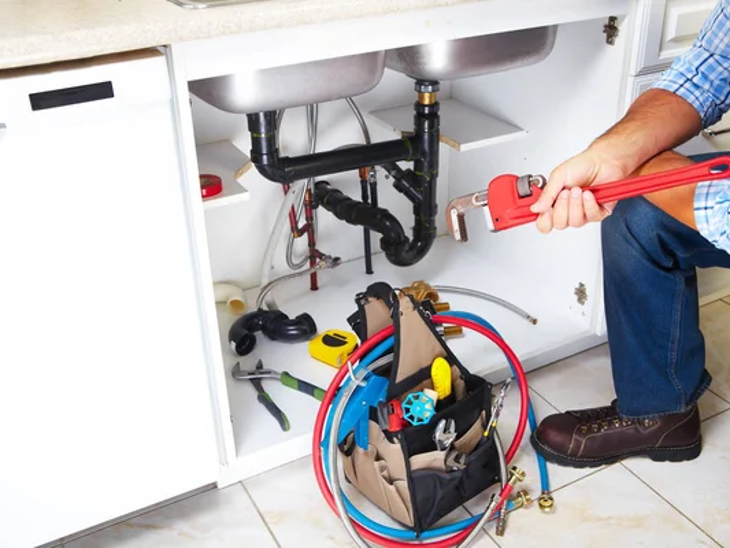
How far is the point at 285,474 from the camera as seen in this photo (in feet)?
5.38

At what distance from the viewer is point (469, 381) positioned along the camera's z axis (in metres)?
1.56

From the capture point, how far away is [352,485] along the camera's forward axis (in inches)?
63.0

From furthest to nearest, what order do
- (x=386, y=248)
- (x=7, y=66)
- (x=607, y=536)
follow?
1. (x=386, y=248)
2. (x=607, y=536)
3. (x=7, y=66)

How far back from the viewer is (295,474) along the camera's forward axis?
164 cm

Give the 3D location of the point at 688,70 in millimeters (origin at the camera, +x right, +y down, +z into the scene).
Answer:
(533, -335, 1410)

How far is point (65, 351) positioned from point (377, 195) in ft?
3.43

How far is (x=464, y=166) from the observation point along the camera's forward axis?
2245 mm

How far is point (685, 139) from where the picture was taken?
55.3 inches

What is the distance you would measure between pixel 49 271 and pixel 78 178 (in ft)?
0.46

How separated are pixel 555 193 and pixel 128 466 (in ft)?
2.65

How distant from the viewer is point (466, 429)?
1.51m

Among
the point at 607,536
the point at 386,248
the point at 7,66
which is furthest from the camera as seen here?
the point at 386,248

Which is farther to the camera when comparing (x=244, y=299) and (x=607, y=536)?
(x=244, y=299)

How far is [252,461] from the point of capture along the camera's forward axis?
159cm

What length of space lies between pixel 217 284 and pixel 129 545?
0.75 metres

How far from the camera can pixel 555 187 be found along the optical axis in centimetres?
117

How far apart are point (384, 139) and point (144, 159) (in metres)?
1.10

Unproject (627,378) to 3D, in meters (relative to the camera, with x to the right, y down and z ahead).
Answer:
(0.49, 0.20, 1.59)

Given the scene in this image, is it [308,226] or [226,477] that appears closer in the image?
[226,477]

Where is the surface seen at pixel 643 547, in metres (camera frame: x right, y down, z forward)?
(0.48, 0.47, 1.47)

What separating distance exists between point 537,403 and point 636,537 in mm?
389
